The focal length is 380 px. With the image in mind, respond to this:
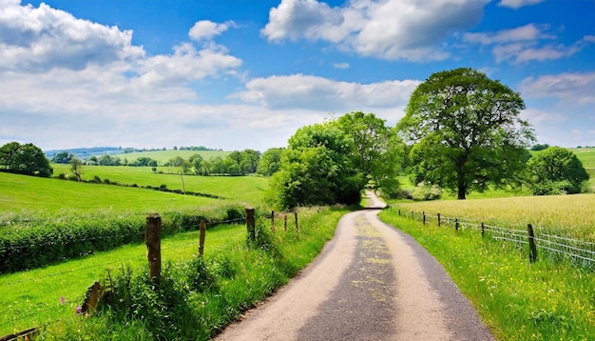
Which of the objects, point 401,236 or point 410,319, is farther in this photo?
point 401,236

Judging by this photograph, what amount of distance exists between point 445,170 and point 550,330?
141 feet

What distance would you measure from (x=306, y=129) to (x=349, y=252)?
41695 mm

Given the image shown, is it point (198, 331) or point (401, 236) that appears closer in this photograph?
point (198, 331)

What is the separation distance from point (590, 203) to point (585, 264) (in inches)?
610

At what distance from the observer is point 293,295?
10812 millimetres

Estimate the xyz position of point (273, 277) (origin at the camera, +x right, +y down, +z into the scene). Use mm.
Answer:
(-760, 3351, 11992)

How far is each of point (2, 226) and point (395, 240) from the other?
84.9ft

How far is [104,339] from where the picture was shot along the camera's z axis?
6203 mm

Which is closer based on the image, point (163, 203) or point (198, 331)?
point (198, 331)

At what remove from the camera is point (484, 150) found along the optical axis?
45.8 meters

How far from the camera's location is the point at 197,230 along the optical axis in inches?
1725

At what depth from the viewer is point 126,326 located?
6.77 m

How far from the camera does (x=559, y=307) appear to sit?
787 cm

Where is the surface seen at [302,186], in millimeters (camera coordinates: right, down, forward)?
(689, 2066, 50406)

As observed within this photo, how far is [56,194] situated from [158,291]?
7332 centimetres

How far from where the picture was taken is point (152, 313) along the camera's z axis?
23.9 ft

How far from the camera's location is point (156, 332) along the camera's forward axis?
7027 millimetres

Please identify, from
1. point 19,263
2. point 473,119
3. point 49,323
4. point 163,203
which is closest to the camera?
point 49,323

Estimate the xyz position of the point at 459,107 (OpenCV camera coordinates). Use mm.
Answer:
(19840, -7738, 46844)

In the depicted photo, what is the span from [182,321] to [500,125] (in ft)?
159

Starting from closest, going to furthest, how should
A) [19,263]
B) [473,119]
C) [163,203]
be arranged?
[19,263], [473,119], [163,203]

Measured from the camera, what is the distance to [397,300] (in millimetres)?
10062
